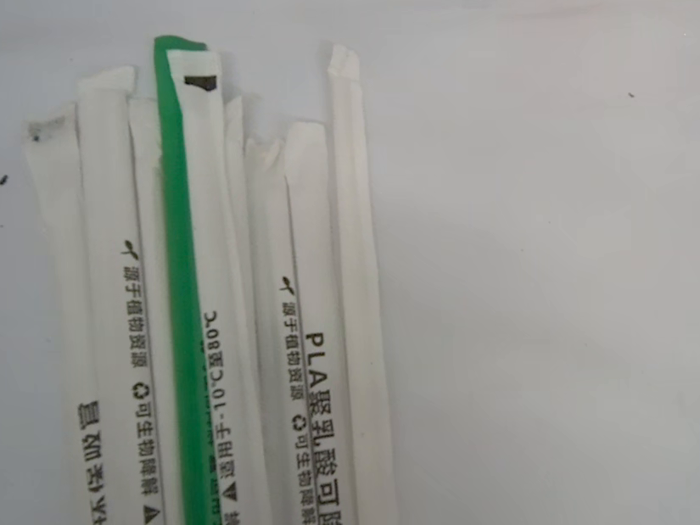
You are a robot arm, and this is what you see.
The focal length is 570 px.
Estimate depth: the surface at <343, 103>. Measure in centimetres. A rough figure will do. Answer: approximately 19 centimeters
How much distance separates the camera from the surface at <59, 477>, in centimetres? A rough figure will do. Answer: approximately 16 centimeters
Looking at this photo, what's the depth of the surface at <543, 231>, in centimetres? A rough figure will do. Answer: approximately 18 centimeters
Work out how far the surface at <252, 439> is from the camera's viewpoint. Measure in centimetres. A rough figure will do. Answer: approximately 16 centimeters
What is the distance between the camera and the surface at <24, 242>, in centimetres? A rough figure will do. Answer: approximately 18 centimeters
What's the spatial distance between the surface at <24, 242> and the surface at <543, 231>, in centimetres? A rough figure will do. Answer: approximately 15 centimeters
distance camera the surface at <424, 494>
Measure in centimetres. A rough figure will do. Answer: approximately 16 centimeters
